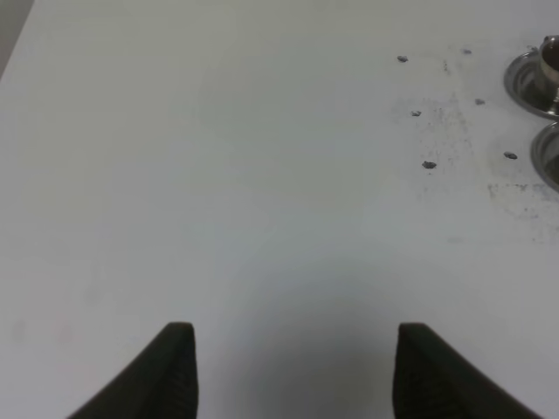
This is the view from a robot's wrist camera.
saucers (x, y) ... (530, 80)
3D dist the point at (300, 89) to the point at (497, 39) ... 8.5 inches
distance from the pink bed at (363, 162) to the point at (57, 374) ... Not in frame
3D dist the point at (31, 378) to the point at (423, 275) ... 11.0 inches
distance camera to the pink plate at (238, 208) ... No pink plate in this image
